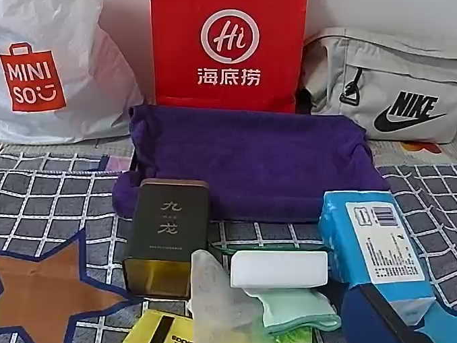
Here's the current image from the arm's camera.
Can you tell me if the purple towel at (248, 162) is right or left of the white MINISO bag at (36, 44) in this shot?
right

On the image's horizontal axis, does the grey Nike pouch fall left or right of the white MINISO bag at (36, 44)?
right

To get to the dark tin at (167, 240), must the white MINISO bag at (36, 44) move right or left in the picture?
right

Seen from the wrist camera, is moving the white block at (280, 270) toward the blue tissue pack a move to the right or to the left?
right

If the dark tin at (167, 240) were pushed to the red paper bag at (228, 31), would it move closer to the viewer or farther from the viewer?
farther

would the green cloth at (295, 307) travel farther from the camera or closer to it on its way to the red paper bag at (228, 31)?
farther

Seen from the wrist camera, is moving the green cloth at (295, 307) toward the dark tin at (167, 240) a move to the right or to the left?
left

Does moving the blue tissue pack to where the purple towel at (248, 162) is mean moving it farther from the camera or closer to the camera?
farther

